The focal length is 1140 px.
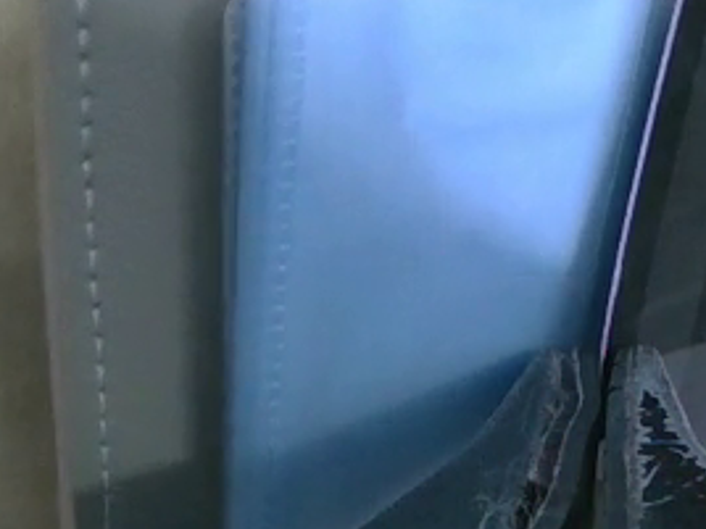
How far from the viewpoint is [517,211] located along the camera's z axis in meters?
0.132

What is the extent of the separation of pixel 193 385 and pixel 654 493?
52 mm

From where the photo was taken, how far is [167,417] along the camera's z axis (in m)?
0.124

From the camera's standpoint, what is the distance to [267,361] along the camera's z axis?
0.123m

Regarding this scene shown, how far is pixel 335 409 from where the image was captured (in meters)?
0.129

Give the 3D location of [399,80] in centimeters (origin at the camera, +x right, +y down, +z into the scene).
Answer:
(0.5, -1.9, 11.6)

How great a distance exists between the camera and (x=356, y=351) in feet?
0.419

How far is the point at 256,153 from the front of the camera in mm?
113

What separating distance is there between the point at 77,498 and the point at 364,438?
29 mm

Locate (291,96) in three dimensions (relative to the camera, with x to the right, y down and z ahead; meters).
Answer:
(-0.005, -0.016, 0.111)

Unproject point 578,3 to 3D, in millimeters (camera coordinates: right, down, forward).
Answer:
(25, -29, 124)

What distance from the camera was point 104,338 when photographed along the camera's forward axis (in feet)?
0.388

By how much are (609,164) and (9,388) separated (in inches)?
2.72

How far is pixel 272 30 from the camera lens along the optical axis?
107mm

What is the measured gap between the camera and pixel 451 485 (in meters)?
0.096

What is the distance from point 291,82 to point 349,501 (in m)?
0.051

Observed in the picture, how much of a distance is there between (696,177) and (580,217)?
0.017m

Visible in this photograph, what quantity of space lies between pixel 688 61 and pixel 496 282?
0.117 ft
